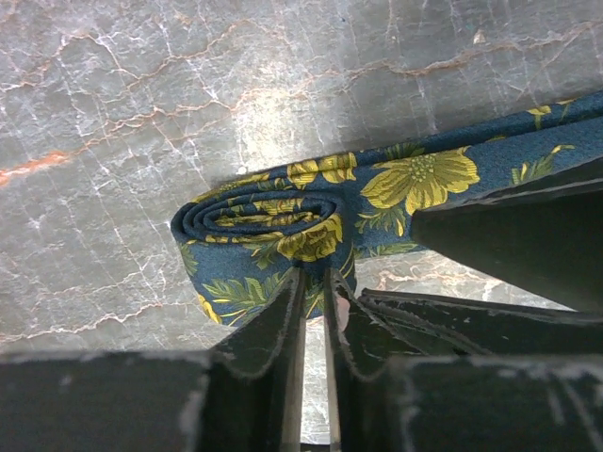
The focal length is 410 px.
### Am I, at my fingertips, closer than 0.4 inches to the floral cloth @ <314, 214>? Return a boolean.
False

